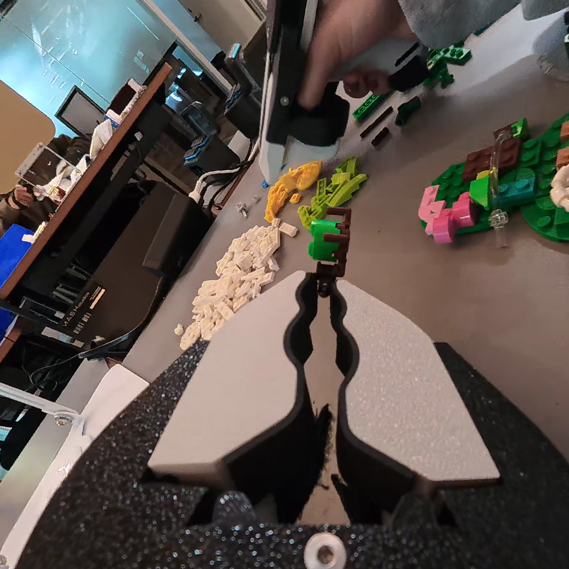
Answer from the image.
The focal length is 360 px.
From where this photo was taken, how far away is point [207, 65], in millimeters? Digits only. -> 3866
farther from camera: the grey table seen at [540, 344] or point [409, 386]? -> grey table seen at [540, 344]
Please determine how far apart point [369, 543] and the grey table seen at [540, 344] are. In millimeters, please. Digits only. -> 105
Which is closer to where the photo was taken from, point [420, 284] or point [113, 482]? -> point [113, 482]
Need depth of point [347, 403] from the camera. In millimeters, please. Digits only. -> 74
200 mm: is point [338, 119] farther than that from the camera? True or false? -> True.
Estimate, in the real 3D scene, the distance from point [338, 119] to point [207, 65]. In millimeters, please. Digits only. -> 4228
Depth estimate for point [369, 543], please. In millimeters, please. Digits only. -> 47
